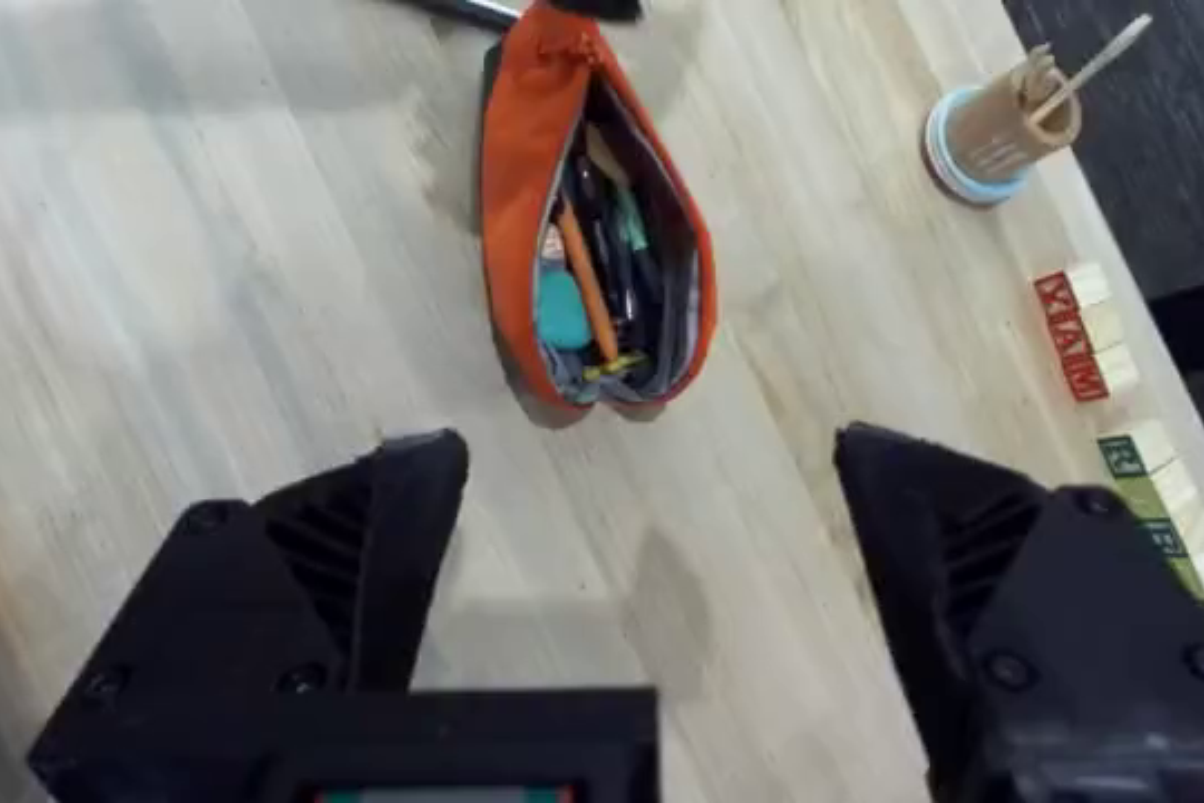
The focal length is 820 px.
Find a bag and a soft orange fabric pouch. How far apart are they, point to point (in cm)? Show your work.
Bag: pixel (594, 224), depth ≈ 44.2 cm
Soft orange fabric pouch: pixel (558, 81), depth ≈ 39.7 cm
Difference in the image plane ≈ 6.2 cm
Depth difference = 44.2 − 39.7 = 4.5 cm
Straight-line distance = √(difference in the image plane² + depth difference²) = √(6.2² + 4.5²) = 7.7 cm
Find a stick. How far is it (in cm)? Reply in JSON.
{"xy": [1133, 32], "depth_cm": 47.9}
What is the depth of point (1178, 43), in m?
1.90
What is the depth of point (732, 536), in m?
0.48
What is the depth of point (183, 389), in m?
0.41
